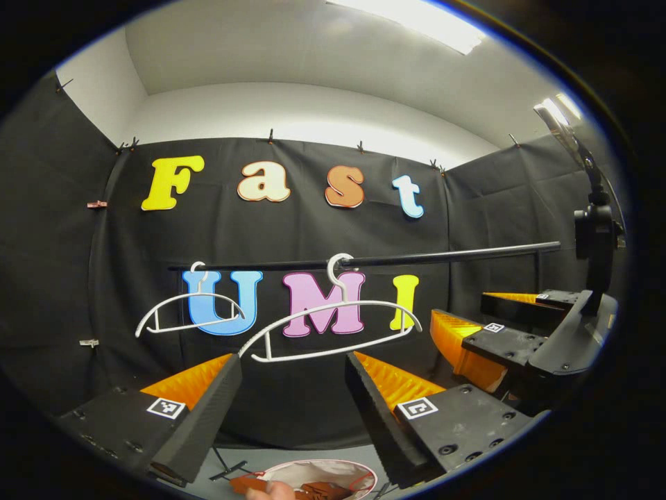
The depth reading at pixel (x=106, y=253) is 585 mm.
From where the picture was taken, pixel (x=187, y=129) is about 1068 mm away.
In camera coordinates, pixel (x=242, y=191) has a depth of 911 mm.
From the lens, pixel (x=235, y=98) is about 1240 mm away.
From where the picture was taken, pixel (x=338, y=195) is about 1041 mm away.
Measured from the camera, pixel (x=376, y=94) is 1672 mm away.
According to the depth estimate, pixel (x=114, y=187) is 642 mm from the camera.
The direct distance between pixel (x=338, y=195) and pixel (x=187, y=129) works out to 1187 mm.
